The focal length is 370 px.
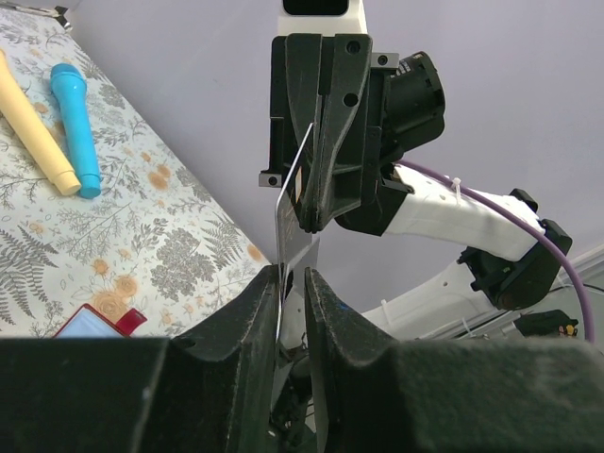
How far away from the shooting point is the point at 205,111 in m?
0.76

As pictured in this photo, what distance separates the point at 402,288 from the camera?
0.84 metres

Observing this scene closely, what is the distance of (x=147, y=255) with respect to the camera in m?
0.53

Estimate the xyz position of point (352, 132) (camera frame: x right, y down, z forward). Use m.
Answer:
(0.035, -0.059, 0.225)

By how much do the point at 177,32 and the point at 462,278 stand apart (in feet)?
2.22

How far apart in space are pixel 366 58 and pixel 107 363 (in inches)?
8.38

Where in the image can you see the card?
(294, 203)

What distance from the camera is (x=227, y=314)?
9.2 centimetres

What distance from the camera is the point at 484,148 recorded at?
0.69 m

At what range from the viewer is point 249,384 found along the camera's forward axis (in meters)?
0.06

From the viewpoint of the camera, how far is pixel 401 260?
2.683 feet

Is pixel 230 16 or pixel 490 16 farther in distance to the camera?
pixel 230 16

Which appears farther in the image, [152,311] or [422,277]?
[422,277]

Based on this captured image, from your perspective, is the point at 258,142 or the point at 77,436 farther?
the point at 258,142

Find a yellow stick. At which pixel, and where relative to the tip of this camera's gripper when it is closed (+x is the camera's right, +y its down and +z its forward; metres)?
[34, 123], offset (-0.325, -0.152, 0.309)

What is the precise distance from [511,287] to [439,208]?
16.0 centimetres

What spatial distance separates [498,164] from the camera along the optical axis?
2.283 ft

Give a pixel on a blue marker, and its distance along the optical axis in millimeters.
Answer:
(75,123), 520 millimeters

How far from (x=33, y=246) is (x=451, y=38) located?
2.290 ft

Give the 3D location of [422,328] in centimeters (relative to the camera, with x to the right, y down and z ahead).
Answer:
(17.5, 13.7, 50.7)
